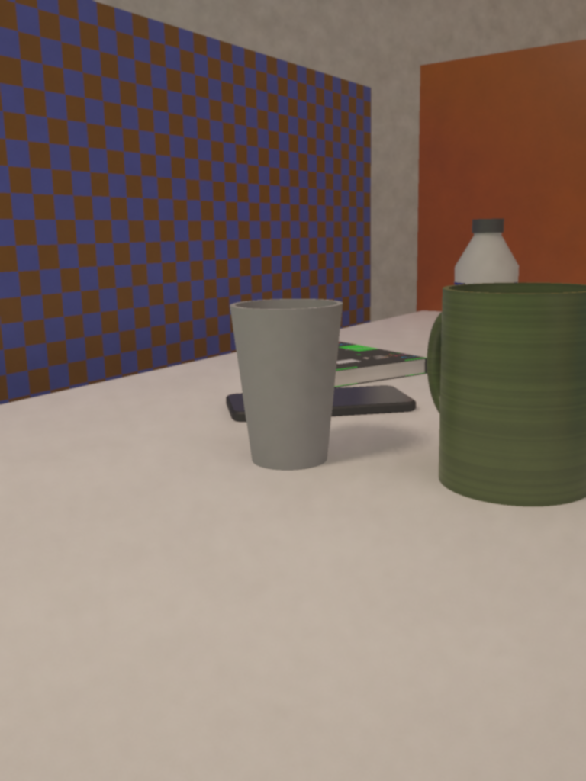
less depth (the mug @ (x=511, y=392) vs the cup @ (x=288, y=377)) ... mug
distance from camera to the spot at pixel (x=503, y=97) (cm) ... 116.4
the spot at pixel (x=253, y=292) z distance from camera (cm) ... 108.8
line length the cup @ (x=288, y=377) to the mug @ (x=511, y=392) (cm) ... 12.5
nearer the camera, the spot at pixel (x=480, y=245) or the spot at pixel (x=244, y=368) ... spot at pixel (x=244, y=368)
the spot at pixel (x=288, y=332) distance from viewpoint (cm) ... 40.9
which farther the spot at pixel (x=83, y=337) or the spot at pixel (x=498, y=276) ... spot at pixel (x=83, y=337)
